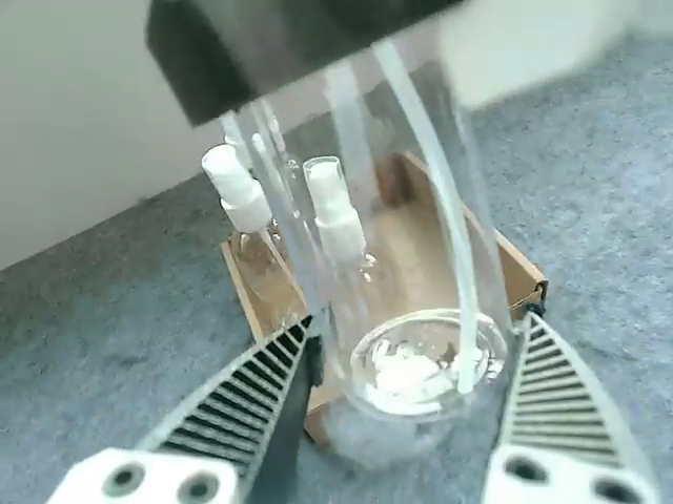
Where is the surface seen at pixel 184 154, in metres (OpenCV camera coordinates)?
(-0.146, -0.094, 0.460)

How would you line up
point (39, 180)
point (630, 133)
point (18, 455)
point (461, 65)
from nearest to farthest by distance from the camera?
point (18, 455) < point (630, 133) < point (39, 180) < point (461, 65)

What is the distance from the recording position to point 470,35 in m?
0.49

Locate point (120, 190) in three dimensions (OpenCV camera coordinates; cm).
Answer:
(-20.7, -5.9, 45.8)

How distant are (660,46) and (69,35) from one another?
51.4 cm

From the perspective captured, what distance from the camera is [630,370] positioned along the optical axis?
0.25 meters

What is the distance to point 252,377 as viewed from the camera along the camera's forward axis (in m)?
0.10

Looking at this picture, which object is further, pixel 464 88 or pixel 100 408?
pixel 464 88

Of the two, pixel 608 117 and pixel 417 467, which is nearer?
pixel 417 467

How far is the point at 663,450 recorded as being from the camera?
0.736 feet

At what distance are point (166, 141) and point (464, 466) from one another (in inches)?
14.53

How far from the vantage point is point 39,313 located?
0.41 m

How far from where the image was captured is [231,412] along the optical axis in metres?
0.09

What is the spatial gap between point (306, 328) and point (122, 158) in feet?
1.25

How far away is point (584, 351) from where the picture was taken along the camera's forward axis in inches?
10.48

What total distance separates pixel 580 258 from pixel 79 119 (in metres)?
0.41

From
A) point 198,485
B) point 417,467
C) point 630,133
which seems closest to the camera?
point 198,485

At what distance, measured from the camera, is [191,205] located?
45.8cm

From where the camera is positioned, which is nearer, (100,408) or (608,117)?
(100,408)

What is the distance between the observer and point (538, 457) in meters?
0.07

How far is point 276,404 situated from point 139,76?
38.5 cm

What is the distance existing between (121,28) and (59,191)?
0.16 meters

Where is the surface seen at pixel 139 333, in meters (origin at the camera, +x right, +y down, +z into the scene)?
(-0.150, 0.062, 0.363)
